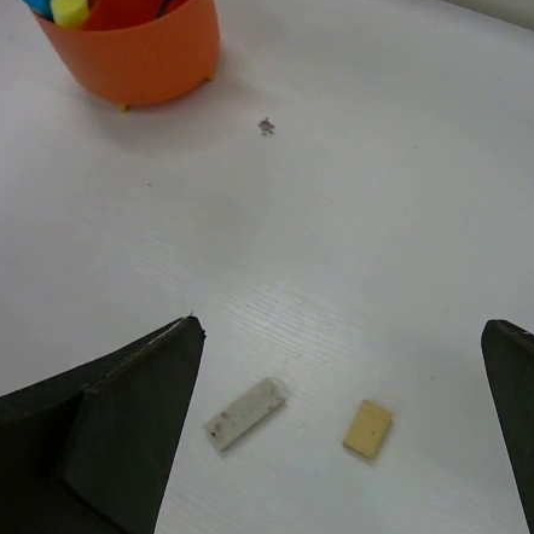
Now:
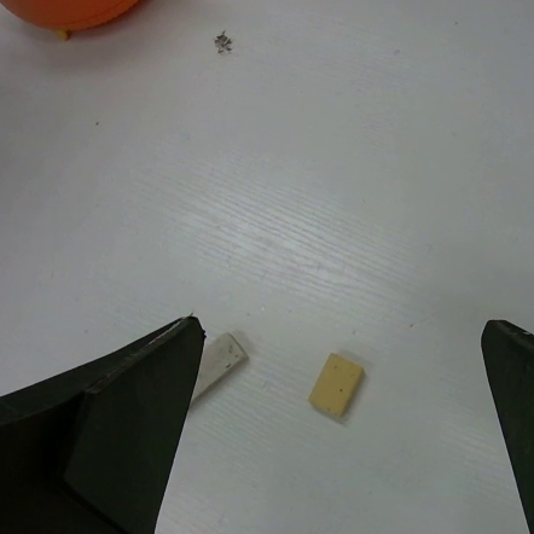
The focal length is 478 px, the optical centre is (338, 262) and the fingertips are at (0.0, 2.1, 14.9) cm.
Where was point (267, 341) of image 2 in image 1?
[304, 386]
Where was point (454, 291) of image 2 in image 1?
[470, 350]
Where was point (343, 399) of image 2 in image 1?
[375, 441]
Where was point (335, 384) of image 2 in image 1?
[367, 427]
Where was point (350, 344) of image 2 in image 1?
[380, 393]
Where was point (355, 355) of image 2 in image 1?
[384, 403]
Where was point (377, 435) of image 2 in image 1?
[404, 477]
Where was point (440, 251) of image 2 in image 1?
[456, 315]
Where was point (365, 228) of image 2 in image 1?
[391, 292]
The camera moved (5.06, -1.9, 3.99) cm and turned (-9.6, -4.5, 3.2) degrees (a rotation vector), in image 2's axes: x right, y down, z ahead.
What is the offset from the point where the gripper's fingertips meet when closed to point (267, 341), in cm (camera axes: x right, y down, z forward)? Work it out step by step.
In image 1: (304, 386)
Lens distortion: small
Corrected for the turn = (304, 386) rotated by (9.6, 4.5, -3.2) degrees = (347, 304)
Disparity in x = 347 − 267 = 80 px
Pixels from centre = 347 − 338 = 9 px
Depth = (focal length × move right − pixels from centre × move ahead) / disparity = (478 × 5.06 − 9 × 3.99) / 80 = (2418.68 − 35.91) / 80 = 2382.77 / 80 = 29.8 cm
Right of the camera = (x − centre x) × depth / focal length = (267 − 338) × 29.8 / 478 = -4.4 cm
Down from the camera = (y − centre y) × depth / focal length = (341 − 262) × 29.8 / 478 = 4.9 cm
Offset = (right, down, depth) − fingertips = (-4.4, 4.9, 29.8) − (0.0, 2.1, 14.9) = (-4.4, 2.8, 14.9) cm
Between the fingers? no
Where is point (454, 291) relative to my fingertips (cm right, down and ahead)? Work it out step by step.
In image 1: (470, 350)
Lens distortion: small
Corrected for the turn = (470, 350) rotated by (9.6, 4.5, -3.2) degrees = (512, 262)
Disparity in x = 512 − 454 = 58 px
Pixels from centre = 512 − 338 = 174 px
Depth = (focal length × move right − pixels from centre × move ahead) / disparity = (478 × 5.06 − 174 × 3.99) / 58 = (2418.68 − 694.26) / 58 = 1724.42 / 58 = 29.7 cm
Right of the camera = (x − centre x) × depth / focal length = (454 − 338) × 29.7 / 478 = 7.2 cm
Down from the camera = (y − centre y) × depth / focal length = (291 − 262) × 29.7 / 478 = 1.8 cm
Offset = (right, down, depth) − fingertips = (7.2, 1.8, 29.7) − (0.0, 2.1, 14.9) = (7.2, -0.3, 14.8) cm
Between the fingers? no
